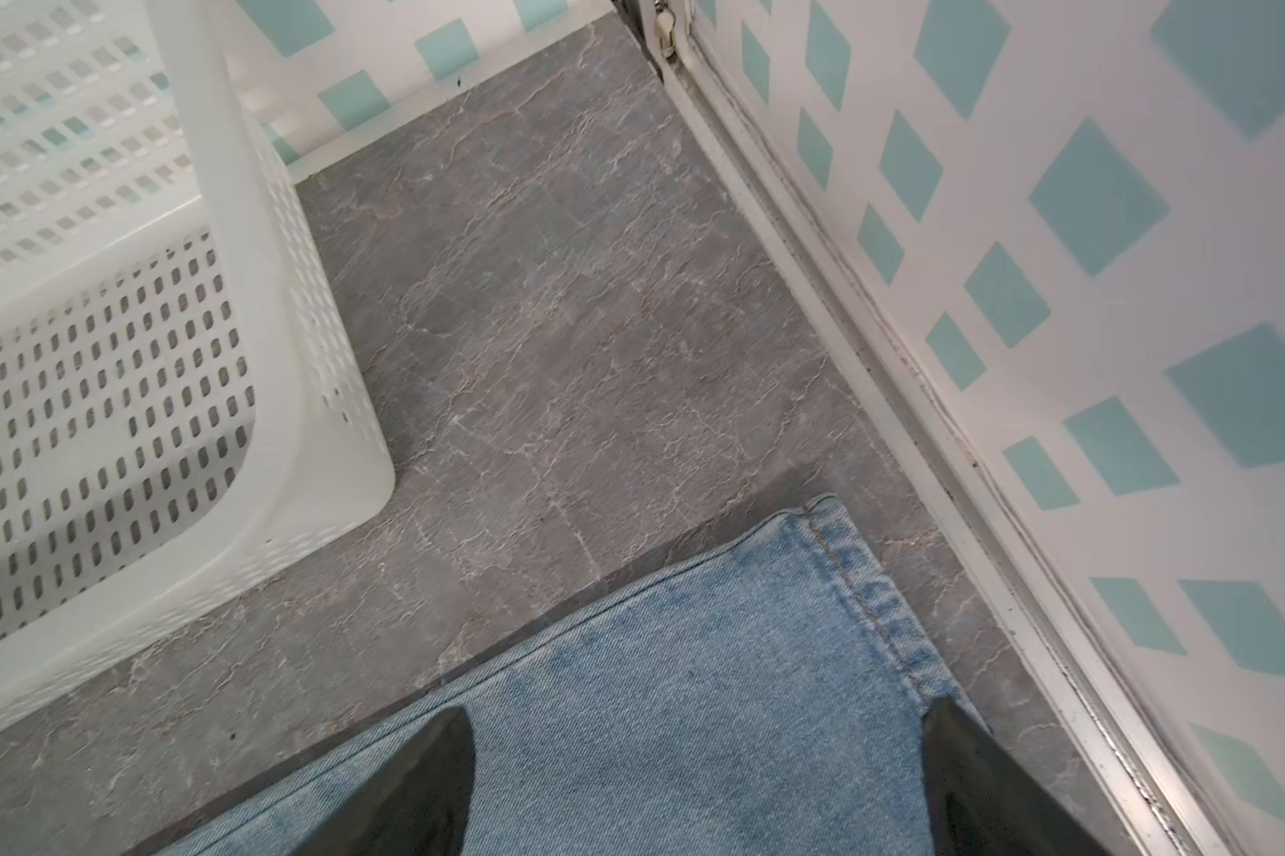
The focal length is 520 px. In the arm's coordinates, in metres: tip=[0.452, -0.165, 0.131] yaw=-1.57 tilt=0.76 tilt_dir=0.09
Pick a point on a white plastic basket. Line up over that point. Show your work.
White plastic basket: at (170, 448)
Where the gripper would land: (721, 687)
Error right in the image ≈ -0.257 m
Error up in the image ≈ 0.093 m
Image right, in the arm's axes = (cos(yaw), sin(yaw)) = (cos(-1.57), sin(-1.57)) = (0.001, -1.000)
Image up, in the arm's axes = (-sin(yaw), cos(yaw)) = (1.000, 0.001)
Move = error right · image right + error up · image up = -0.257 · (0.001, -1.000) + 0.093 · (1.000, 0.001) = (0.093, 0.257) m
Target = tip + move = (0.452, -0.165) + (0.093, 0.257) = (0.545, 0.092) m
Length of the move = √(0.093² + 0.257²) = 0.273 m
Lined up before moving (within 0.02 m)? 0.273 ≥ 0.02, so no
